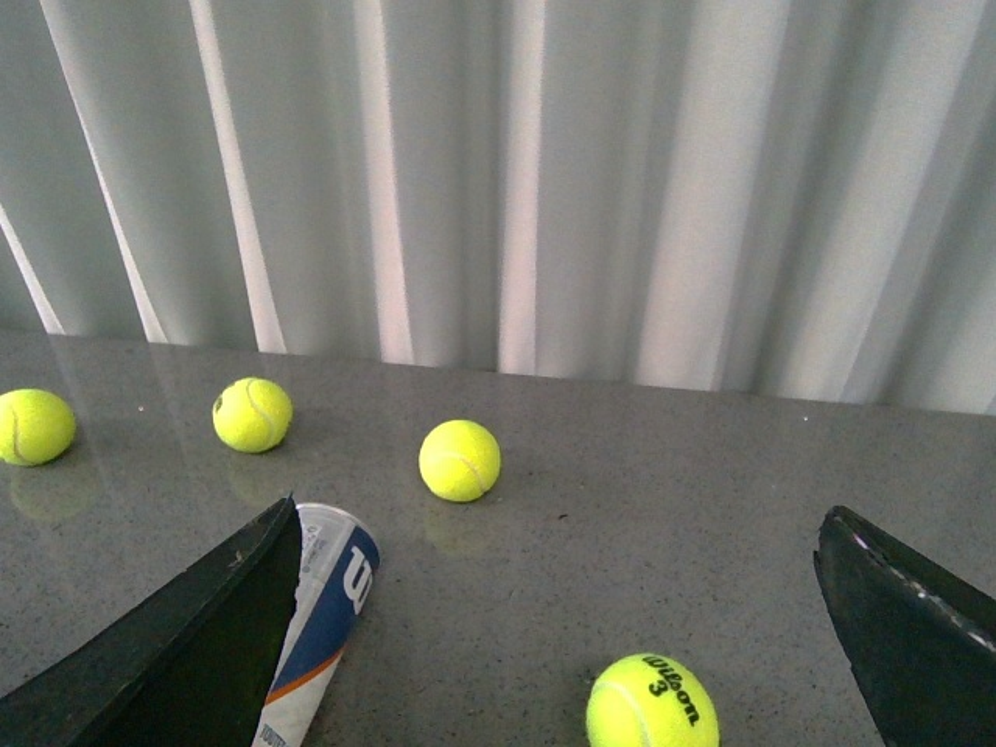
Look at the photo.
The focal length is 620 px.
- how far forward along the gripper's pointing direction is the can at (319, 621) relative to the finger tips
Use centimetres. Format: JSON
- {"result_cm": 15.1}
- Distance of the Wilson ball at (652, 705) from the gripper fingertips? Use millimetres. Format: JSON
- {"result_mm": 246}
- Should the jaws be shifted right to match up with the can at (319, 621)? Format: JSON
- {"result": false}
